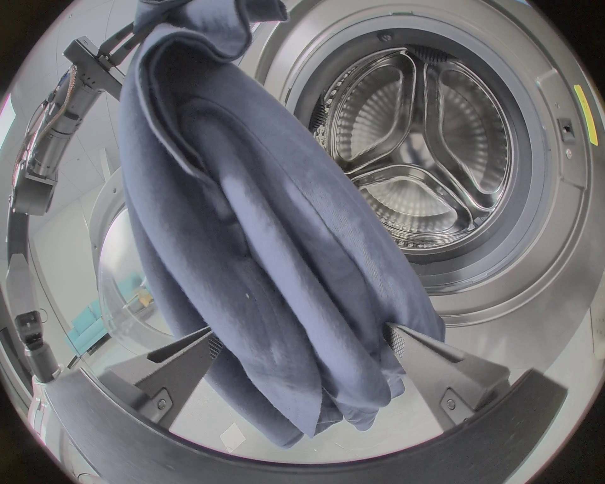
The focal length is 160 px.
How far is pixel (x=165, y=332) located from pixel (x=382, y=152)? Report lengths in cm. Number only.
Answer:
67.0
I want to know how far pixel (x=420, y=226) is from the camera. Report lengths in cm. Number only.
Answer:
38.2
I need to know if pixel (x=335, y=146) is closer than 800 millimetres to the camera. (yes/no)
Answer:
yes
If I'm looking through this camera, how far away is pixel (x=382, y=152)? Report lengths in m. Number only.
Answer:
0.378
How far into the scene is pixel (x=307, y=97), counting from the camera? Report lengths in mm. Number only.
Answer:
170
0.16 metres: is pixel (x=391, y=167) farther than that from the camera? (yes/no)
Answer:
yes
